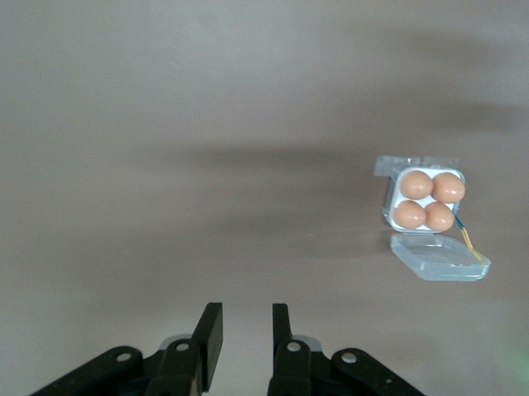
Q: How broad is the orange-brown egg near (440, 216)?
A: About 4 cm, judging by the image.
